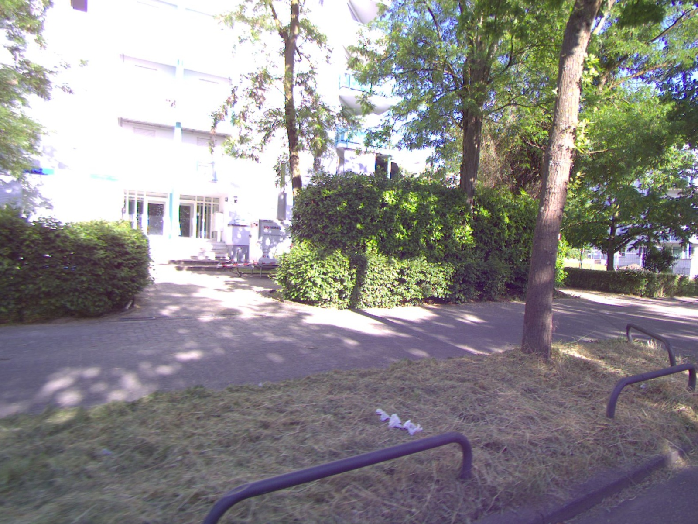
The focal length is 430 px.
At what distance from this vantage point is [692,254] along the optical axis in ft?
145

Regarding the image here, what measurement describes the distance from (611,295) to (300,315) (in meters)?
11.8

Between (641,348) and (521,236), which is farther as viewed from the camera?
(521,236)

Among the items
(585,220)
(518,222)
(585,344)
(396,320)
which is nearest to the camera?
(585,344)

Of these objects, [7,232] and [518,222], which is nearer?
[7,232]

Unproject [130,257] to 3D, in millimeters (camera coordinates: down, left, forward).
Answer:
(-65, 3759, 7474)

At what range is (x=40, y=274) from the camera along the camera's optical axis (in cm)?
633

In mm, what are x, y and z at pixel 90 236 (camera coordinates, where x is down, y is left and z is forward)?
(-387, 4013, 6743)

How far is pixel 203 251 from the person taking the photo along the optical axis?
21.1 meters

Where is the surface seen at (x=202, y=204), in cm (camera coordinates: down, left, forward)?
(-308, 808, 2393)

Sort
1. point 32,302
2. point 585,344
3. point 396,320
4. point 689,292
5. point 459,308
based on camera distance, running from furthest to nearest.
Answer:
point 689,292 → point 459,308 → point 396,320 → point 32,302 → point 585,344

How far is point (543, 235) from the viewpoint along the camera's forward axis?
16.0 feet

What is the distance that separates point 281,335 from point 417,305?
4251 mm

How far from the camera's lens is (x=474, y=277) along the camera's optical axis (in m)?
13.3

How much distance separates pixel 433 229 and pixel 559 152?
613 centimetres

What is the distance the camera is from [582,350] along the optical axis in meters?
5.67

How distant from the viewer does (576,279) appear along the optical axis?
18561 millimetres

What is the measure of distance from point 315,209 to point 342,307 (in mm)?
2540

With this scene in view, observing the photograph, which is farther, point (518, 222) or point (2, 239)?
point (518, 222)

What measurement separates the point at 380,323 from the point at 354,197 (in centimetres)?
366

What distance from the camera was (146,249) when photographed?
332 inches

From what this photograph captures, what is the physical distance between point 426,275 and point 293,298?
318 centimetres

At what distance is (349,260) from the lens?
9.18 meters
